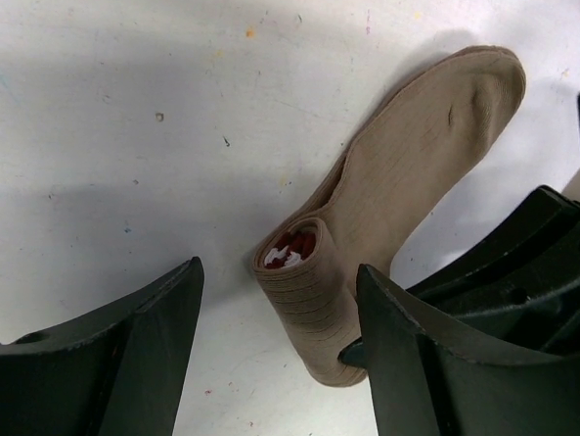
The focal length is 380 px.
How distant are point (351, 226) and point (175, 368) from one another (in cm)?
11.3

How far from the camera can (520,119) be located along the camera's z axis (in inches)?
10.52

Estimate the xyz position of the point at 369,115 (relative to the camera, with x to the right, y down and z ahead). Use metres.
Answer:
(0.038, -0.049, 0.182)

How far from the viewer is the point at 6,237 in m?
0.113

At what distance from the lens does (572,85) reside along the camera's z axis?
11.75 inches

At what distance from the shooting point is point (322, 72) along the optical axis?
0.521ft

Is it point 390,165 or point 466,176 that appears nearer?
point 390,165

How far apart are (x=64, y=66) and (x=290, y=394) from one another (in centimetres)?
19.2

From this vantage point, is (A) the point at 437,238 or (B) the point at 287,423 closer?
(B) the point at 287,423

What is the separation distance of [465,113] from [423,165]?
38 mm

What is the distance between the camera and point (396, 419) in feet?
0.301

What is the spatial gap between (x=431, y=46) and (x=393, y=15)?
0.033m

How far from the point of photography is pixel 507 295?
16.1 cm

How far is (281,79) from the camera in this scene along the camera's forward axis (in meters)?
0.149

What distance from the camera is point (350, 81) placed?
0.554 ft

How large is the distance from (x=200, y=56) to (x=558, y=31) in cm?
26.1

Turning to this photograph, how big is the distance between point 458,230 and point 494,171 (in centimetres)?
5.0

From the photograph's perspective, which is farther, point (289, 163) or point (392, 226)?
point (392, 226)

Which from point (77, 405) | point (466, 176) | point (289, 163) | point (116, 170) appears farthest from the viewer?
point (466, 176)

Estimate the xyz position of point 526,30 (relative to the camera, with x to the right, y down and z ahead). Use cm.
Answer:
(14.7, -11.6, 23.6)

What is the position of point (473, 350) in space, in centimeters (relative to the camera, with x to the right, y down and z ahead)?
(3.4, 2.4, 6.9)

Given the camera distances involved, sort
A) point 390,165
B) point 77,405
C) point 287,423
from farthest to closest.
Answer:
1. point 287,423
2. point 390,165
3. point 77,405

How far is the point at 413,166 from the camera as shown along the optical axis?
0.210 m
